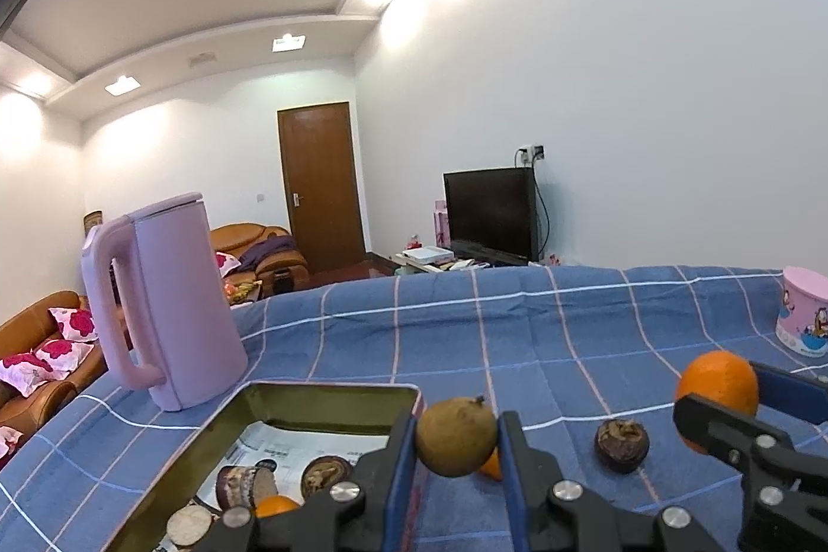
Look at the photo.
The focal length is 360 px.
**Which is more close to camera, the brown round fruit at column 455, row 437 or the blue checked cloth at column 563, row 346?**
The brown round fruit.

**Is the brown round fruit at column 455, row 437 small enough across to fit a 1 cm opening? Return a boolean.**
False

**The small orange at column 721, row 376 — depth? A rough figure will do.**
12 cm.

